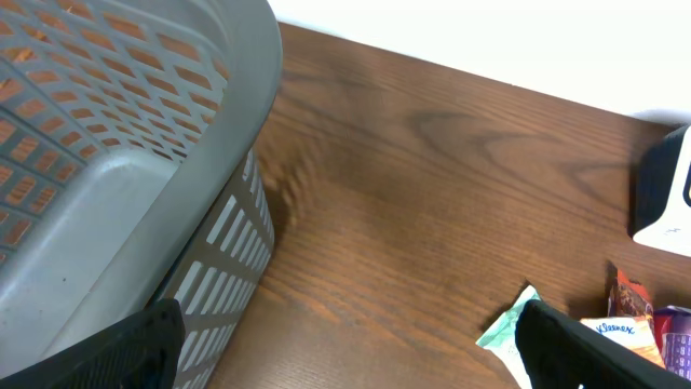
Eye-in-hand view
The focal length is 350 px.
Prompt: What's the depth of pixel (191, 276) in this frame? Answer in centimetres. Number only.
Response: 18.0

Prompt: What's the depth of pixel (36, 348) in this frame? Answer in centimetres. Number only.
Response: 32.3

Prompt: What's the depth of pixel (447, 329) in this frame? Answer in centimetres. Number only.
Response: 35.6

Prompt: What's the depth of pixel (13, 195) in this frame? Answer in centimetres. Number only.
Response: 31.5

